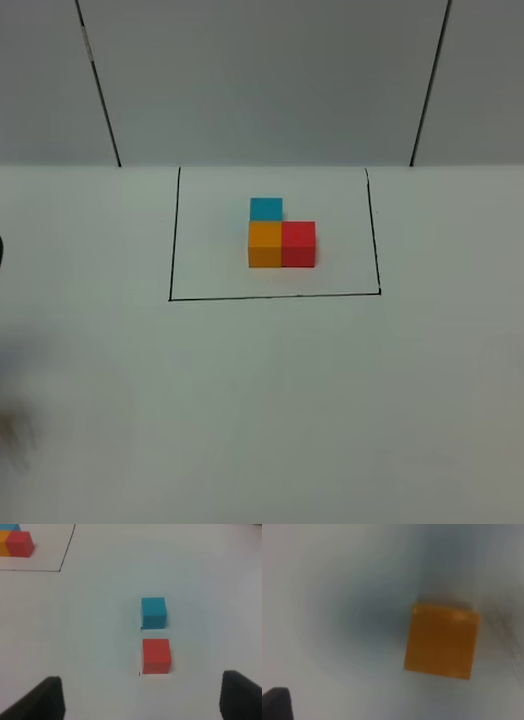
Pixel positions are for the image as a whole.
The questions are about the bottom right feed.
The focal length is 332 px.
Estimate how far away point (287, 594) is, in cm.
27.2
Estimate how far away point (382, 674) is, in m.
0.269
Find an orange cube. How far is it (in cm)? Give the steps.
Position in the image: (441, 641)
Edges: (409, 632), (475, 643)
Size in pixels = √((475 − 409)² + (643 − 632)²) = 67 px
Physical size ≈ 4.3 cm
Depth = focal length × physical size ÷ size in pixels = 332 × 4.3 ÷ 67 = 21.3 cm
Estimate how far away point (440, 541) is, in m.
0.254
